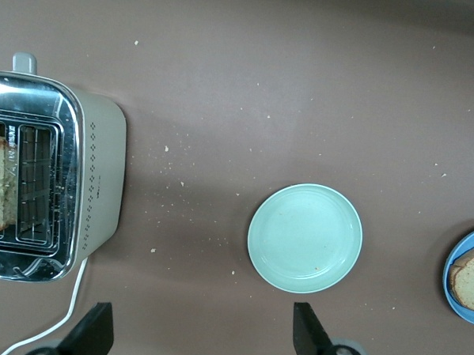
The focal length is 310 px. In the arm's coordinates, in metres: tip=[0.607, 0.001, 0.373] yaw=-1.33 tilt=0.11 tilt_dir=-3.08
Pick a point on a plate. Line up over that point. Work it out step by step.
Plate: at (305, 235)
Going straight down, the gripper lands at: (221, 185)
Error right in the picture ≈ 0.149 m
Error up in the picture ≈ -0.091 m
Picture right, in the arm's axes = (cos(yaw), sin(yaw)) = (cos(-1.33), sin(-1.33)) = (0.238, -0.971)
Picture up, in the arm's axes = (-sin(yaw), cos(yaw)) = (0.971, 0.238)
Move = error right × picture right + error up × picture up = 0.149 × (0.238, -0.971) + (-0.091) × (0.971, 0.238) = (-0.053, -0.166) m
Goal = tip + move = (0.607, 0.001) + (-0.053, -0.166) = (0.554, -0.165) m
Distance to move = √((-0.053)² + (-0.166)²) = 0.174 m
Lined up already (within 0.02 m)? 0.174 ≥ 0.02, so no
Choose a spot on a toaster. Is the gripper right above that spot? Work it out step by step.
Toaster: at (63, 132)
Going straight down, the gripper lands at: (221, 185)
Error right in the picture ≈ -0.171 m
Error up in the picture ≈ 0.098 m
Picture right, in the arm's axes = (cos(yaw), sin(yaw)) = (cos(-1.33), sin(-1.33)) = (0.238, -0.971)
Picture up, in the arm's axes = (-sin(yaw), cos(yaw)) = (0.971, 0.238)
Move = error right × picture right + error up × picture up = -0.171 × (0.238, -0.971) + 0.098 × (0.971, 0.238) = (0.054, 0.189) m
Goal = tip + move = (0.607, 0.001) + (0.054, 0.189) = (0.661, 0.190) m
Distance to move = √(0.054² + 0.189²) = 0.197 m
Lined up (within 0.02 m)? 0.197 ≥ 0.02, so no
